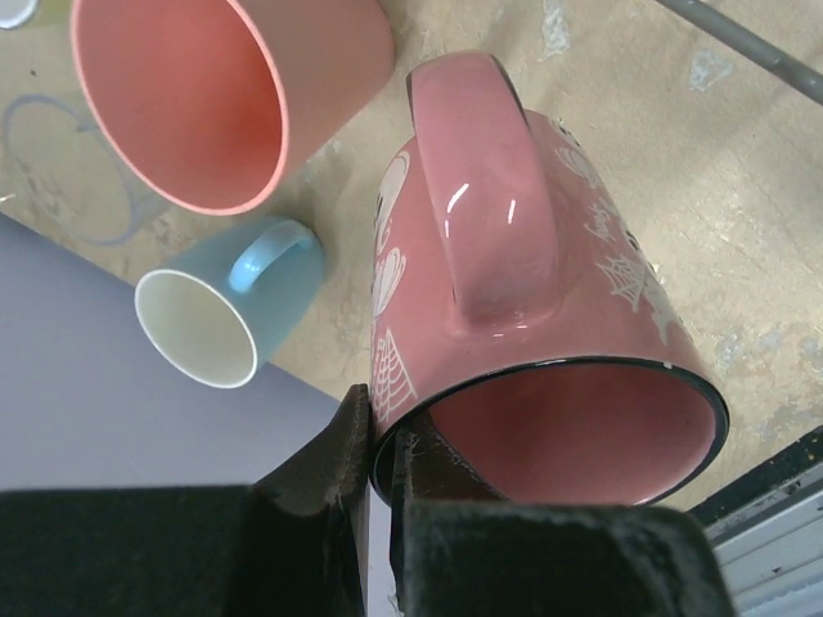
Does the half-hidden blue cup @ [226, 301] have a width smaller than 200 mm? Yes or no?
Yes

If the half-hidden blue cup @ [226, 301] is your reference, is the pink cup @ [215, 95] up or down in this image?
Up

